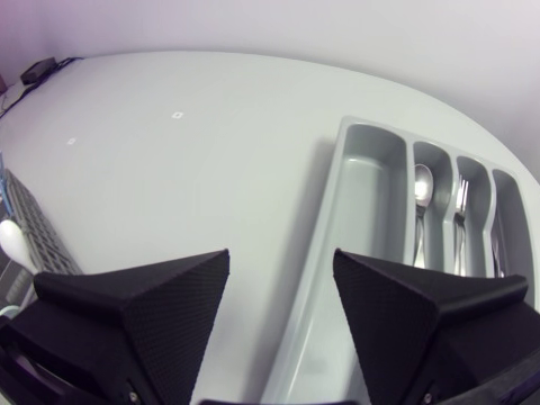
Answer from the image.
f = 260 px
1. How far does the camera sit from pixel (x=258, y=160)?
33.3 cm
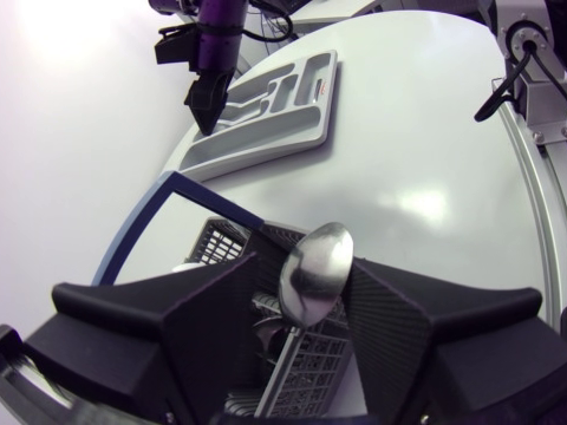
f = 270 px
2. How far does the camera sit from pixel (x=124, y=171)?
72.5 cm
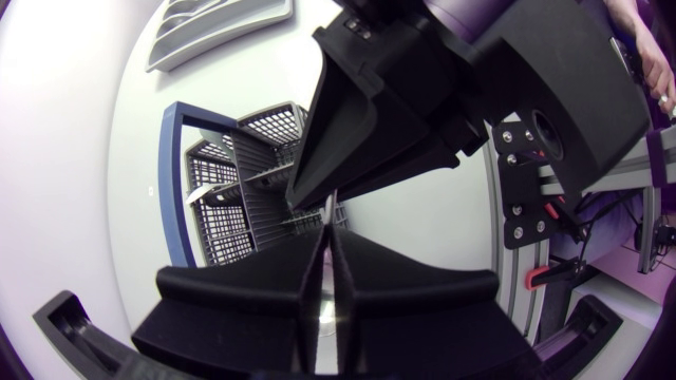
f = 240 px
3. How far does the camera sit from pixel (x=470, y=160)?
28.6 cm
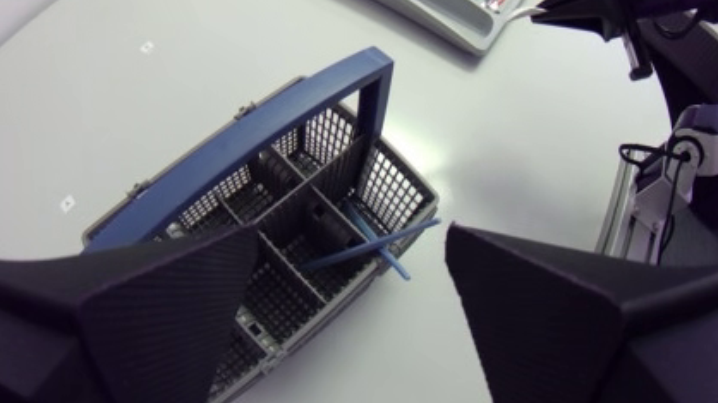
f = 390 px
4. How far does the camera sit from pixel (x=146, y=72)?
42.1 cm
